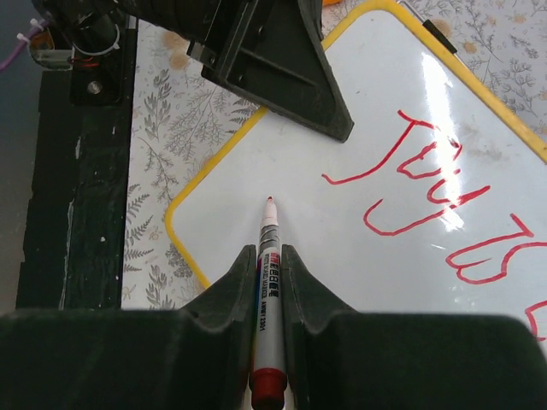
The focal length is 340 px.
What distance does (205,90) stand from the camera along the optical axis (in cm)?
47.4

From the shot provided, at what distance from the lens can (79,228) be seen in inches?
16.59

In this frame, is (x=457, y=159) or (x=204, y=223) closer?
(x=457, y=159)

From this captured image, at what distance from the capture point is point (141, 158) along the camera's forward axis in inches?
17.55

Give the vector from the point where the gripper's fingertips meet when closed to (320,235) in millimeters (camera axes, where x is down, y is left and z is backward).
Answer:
(-3, -30, -60)

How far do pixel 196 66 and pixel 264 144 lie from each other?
331 mm

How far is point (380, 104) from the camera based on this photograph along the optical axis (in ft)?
0.625

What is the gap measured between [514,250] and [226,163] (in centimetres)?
17.4

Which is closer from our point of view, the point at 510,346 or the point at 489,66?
the point at 510,346

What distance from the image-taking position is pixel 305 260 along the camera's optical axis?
8.35 inches

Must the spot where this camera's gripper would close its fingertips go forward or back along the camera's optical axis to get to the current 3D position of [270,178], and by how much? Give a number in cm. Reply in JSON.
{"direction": "forward", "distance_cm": 6.8}

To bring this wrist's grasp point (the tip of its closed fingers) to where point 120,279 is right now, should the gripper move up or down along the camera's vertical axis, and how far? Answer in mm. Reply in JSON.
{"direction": "down", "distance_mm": 68}

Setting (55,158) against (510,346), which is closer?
(510,346)

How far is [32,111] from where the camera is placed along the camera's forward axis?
45.6 centimetres

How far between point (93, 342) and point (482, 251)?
0.643 feet

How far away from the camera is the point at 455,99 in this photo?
0.580 feet

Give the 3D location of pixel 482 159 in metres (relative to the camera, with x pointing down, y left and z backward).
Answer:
(-0.026, -0.110, -0.175)

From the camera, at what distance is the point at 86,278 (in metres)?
0.408

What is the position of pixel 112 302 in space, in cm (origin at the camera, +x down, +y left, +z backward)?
(11.4, 19.5, -40.3)

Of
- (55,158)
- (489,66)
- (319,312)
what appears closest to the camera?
(319,312)

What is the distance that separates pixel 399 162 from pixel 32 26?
571mm

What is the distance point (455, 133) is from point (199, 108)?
1.202ft

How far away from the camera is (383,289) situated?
19.7 centimetres

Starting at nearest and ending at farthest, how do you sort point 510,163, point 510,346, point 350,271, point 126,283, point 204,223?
point 510,346 < point 510,163 < point 350,271 < point 204,223 < point 126,283

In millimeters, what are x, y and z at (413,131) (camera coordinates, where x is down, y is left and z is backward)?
(-43, -77, -186)

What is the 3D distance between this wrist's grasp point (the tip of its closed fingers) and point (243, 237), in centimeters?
7.7

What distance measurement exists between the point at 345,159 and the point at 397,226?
50mm
